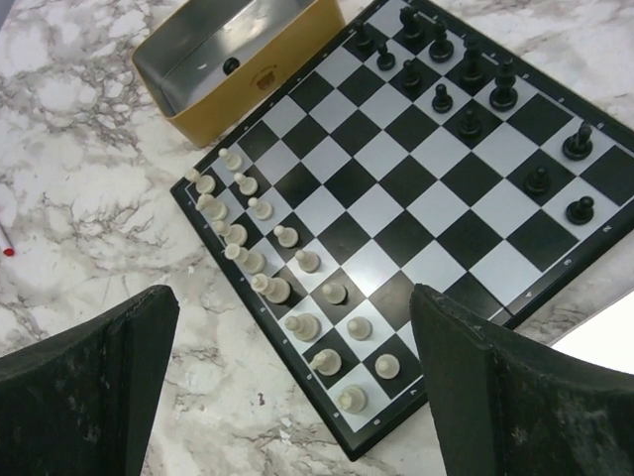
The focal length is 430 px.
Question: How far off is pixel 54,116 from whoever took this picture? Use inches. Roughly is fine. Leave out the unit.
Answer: 21

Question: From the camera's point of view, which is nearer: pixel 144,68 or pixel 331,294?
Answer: pixel 331,294

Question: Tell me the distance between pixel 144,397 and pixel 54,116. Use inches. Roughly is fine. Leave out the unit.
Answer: 21

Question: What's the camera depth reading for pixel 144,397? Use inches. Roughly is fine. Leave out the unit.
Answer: 5

